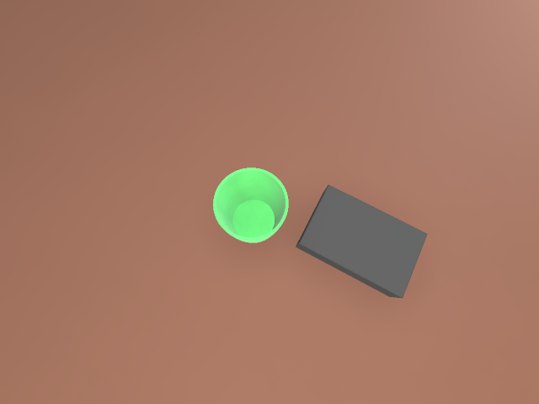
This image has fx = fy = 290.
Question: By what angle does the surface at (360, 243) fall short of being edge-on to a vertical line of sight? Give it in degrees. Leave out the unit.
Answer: 90

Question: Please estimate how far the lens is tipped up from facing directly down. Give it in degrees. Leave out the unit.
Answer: 16

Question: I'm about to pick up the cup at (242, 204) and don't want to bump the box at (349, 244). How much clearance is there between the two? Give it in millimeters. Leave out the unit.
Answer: 22

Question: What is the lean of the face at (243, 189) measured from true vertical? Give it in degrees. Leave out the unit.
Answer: 7

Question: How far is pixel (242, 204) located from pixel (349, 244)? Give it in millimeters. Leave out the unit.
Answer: 109

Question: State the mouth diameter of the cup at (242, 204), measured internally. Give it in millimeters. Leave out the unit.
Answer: 54

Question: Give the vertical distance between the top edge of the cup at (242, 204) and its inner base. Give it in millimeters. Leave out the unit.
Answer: 63

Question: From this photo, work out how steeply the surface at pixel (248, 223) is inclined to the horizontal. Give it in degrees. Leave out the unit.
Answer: 0

